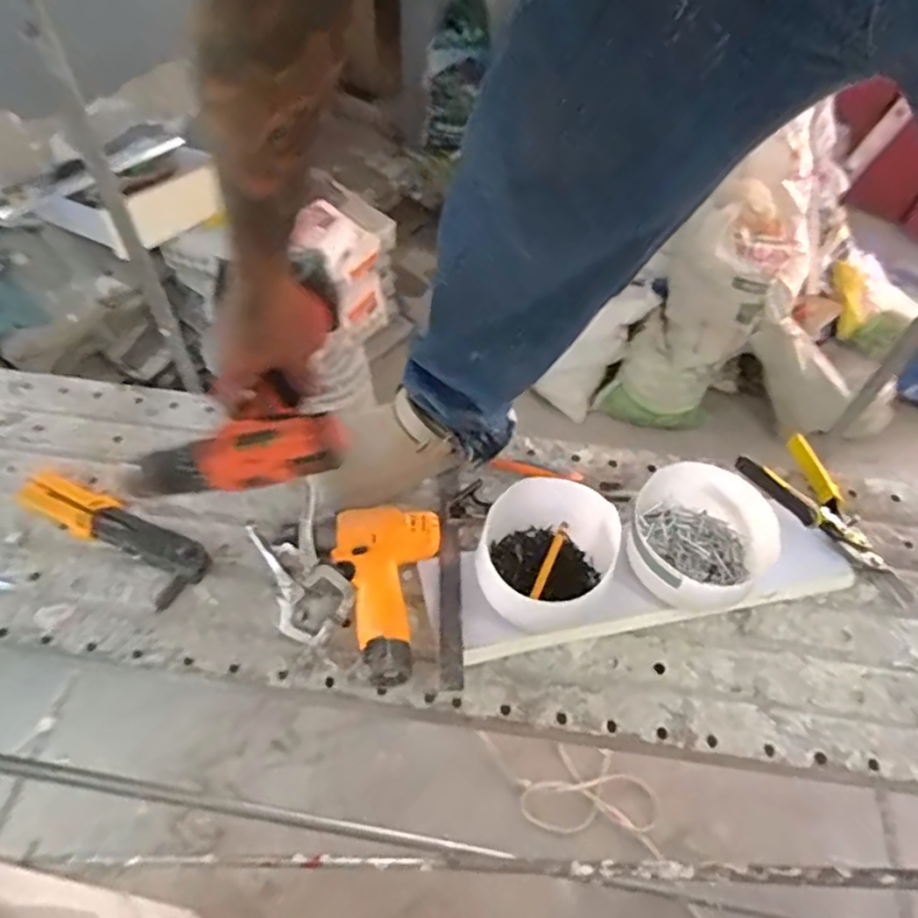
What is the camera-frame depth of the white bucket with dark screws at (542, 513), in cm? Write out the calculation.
Opposite edges: (541, 478), (541, 632)
Real span across the view ≈ 16.7 cm
Apparent span = 632 - 478 = 154 px
Focal length ≈ 670 px
Depth = focal length * real span / apparent span = 670 * 16.7 / 154 = 72.7 cm
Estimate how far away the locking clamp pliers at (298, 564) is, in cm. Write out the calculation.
Opposite edges: (308, 480), (316, 646)
Real span across the view ≈ 18.4 cm
Apparent span = sqrt((316 - 308)^2 + (646 - 480)^2) = 166 px
Depth = focal length * real span / apparent span = 670 * 18.4 / 166 = 74.3 cm
